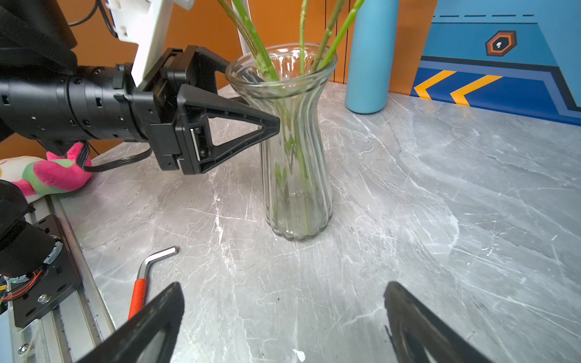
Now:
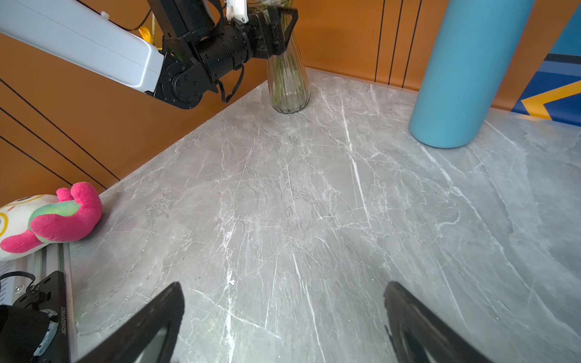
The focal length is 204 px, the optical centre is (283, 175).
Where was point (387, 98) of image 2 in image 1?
[332, 88]
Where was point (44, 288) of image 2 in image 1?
[41, 226]
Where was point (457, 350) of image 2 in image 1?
on the gripper
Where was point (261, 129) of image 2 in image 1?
hidden
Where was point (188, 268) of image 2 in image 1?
[180, 197]
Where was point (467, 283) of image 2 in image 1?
[374, 177]
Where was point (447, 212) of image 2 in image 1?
[366, 146]
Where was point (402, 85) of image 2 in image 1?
[343, 82]
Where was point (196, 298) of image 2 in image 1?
[190, 212]
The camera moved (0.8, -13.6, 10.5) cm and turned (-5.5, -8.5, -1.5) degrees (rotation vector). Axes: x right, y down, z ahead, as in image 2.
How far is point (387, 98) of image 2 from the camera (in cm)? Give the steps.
Same point in image 1: (332, 88)
Lens distortion: small, but non-square pixels can throw off triangulation
Depth: about 45.9 cm
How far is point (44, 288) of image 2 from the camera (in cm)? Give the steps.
Same point in image 1: (41, 226)
Lens distortion: small, but non-square pixels can throw off triangulation
Depth: about 33.4 cm
